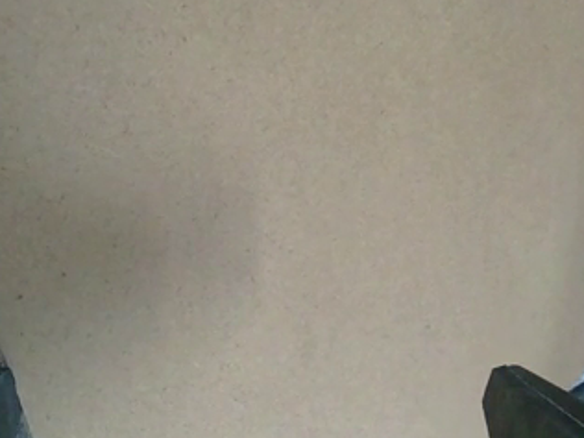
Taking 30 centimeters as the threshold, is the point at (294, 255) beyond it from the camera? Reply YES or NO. NO
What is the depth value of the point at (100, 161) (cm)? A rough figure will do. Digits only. 16
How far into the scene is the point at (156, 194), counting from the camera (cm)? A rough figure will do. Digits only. 17
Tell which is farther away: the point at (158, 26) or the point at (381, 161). point at (381, 161)
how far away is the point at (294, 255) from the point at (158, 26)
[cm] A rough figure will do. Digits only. 7
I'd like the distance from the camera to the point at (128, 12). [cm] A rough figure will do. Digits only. 16
